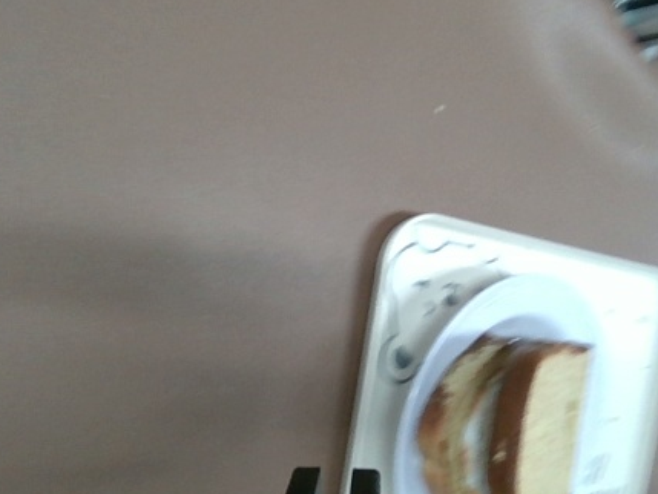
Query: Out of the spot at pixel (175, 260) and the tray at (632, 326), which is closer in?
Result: The spot at pixel (175, 260)
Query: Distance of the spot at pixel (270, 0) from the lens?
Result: 324 mm
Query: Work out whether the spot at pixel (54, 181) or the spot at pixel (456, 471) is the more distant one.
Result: The spot at pixel (456, 471)
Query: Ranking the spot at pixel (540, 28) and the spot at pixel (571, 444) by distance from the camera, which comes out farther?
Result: The spot at pixel (540, 28)
